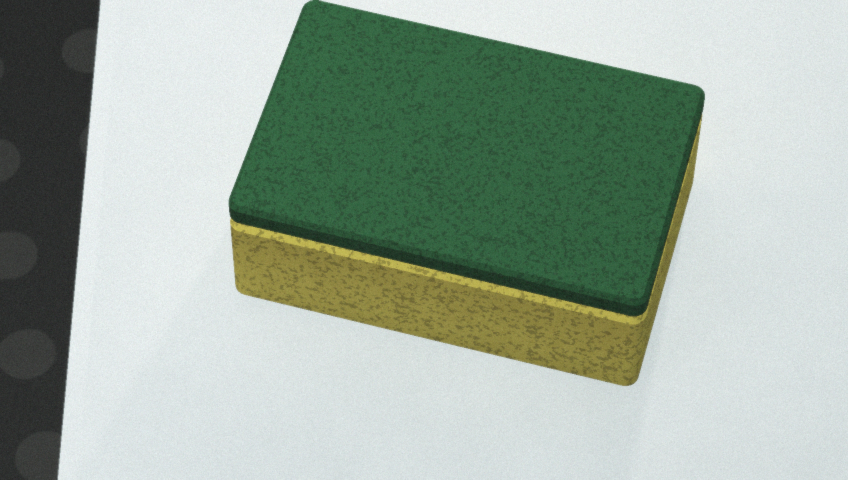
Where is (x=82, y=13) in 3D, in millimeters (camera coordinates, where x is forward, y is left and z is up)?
(1301, 148, 98)

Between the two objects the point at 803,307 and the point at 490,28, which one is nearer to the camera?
the point at 803,307

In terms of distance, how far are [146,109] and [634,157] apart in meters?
0.116

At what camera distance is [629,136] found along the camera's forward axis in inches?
24.43

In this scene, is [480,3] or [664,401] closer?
[664,401]

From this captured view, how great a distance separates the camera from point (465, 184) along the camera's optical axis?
2.013 feet

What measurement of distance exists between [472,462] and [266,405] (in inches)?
1.76

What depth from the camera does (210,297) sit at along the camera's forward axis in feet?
2.093

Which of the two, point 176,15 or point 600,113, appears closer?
point 600,113

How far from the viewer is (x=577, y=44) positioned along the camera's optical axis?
0.677m

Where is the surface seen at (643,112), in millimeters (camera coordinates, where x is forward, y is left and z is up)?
(624, -46, 26)

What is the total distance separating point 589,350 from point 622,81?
58 mm

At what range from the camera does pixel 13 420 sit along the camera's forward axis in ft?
3.895

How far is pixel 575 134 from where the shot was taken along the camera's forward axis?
2.036 ft

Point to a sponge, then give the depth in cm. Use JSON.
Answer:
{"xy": [466, 191], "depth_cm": 61.2}

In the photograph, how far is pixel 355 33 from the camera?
635 mm

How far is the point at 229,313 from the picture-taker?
636 millimetres

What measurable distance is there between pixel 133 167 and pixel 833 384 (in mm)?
159
